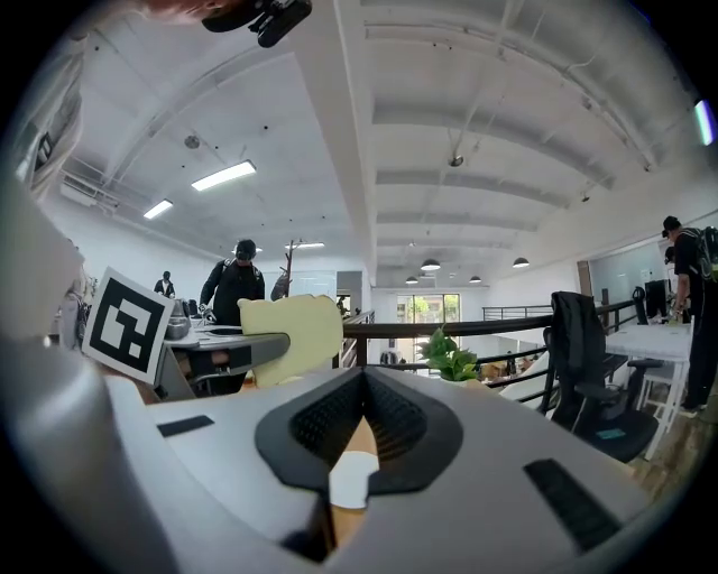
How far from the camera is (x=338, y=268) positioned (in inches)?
221.08

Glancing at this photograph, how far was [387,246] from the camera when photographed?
5.666 metres

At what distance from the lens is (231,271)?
1445 mm

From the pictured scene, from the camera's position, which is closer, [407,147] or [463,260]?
[407,147]

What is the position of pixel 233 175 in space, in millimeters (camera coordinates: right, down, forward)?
(-1713, -1453, 1685)

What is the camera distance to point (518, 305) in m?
4.815

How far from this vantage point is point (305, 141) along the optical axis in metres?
2.178

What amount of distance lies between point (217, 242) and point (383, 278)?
21.350 ft

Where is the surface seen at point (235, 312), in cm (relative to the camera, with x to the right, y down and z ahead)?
(-124.3, 26.1, 140.5)

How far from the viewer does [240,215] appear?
415.7 cm

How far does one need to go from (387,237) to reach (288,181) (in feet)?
11.319

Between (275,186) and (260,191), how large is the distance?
422mm

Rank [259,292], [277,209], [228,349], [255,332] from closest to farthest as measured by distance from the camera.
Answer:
[228,349] < [255,332] < [259,292] < [277,209]

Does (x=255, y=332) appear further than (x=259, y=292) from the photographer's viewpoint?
No

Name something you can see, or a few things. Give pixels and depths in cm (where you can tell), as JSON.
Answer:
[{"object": "bread", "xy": [295, 331], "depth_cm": 18.9}, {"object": "plate", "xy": [350, 479]}]

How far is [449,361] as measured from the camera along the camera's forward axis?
1.714 feet

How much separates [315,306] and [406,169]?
3591mm

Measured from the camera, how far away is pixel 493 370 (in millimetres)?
5153
